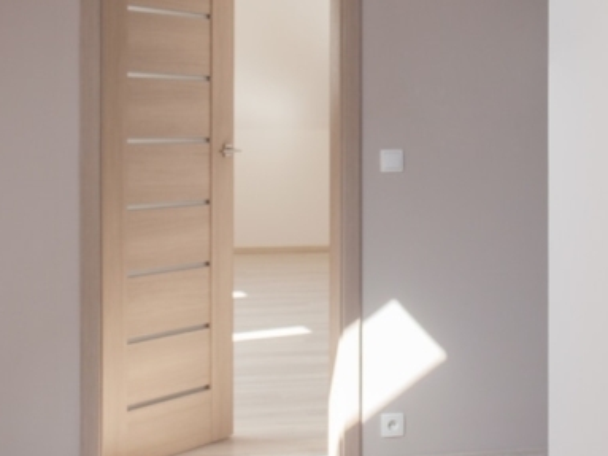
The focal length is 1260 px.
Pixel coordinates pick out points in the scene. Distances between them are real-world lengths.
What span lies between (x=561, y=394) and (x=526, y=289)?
2149mm

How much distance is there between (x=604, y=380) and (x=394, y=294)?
2.29 meters

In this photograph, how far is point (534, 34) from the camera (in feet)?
16.1

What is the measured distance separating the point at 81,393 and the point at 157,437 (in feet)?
1.63

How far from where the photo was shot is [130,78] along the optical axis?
4.91 meters

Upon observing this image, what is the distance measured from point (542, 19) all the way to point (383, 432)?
173cm

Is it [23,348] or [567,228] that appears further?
[23,348]

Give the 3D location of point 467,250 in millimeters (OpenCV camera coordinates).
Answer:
(641, 89, 4926)

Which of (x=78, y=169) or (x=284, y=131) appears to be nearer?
(x=78, y=169)

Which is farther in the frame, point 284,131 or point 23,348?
point 284,131

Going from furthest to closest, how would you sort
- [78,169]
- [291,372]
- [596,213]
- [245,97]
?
[245,97], [291,372], [78,169], [596,213]

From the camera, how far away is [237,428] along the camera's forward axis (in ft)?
18.3

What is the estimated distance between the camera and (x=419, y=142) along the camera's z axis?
4878 millimetres

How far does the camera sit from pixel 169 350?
515 centimetres

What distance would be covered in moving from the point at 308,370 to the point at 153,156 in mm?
2038

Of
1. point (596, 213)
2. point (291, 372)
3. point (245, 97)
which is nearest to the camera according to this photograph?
point (596, 213)

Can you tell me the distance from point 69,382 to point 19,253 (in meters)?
0.50

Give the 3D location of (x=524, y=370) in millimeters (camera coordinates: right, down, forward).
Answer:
(876, 570, 4979)

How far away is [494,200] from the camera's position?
493cm

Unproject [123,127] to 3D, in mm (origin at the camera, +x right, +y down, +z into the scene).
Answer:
(-671, -377, 4839)

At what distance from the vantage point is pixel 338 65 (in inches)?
189

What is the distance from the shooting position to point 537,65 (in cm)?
493

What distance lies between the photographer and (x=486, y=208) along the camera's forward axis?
16.2 feet
